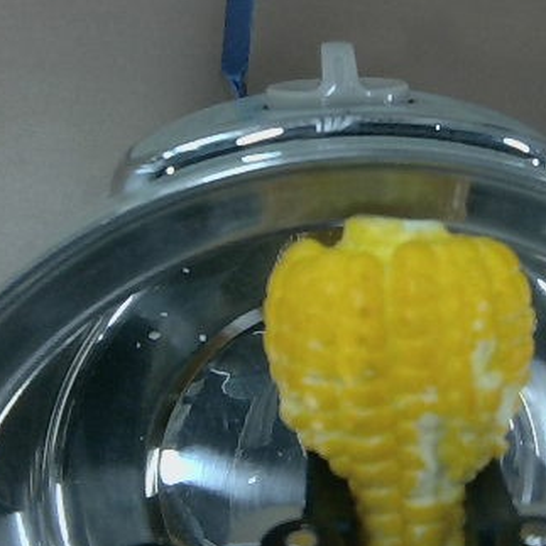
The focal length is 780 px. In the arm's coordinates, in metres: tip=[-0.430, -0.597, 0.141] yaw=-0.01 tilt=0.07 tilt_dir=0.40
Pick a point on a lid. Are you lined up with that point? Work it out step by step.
Lid: pixel (95, 418)
Going straight down, the gripper lands at: (395, 473)
Gap right in the picture ~ -0.084 m
Gap up in the picture ~ -0.019 m, after correcting for the viewing angle (in raw pixels, the point is above the landing spot)
Picture right, in the arm's axes = (cos(yaw), sin(yaw)) = (cos(-0.01), sin(-0.01)) = (1.000, -0.010)
Picture up, in the arm's axes = (-sin(yaw), cos(yaw)) = (0.010, 1.000)
Move = gap right * picture right + gap up * picture up = -0.084 * (1.000, -0.010) + (-0.019) * (0.010, 1.000) = (-0.084, -0.018) m
Target = tip + move = (-0.430, -0.597) + (-0.084, -0.018) = (-0.514, -0.615) m
Length of the move = sqrt((-0.084)**2 + (-0.018)**2) = 0.086 m
Lined up (within 0.02 m)? 0.086 >= 0.02, so no
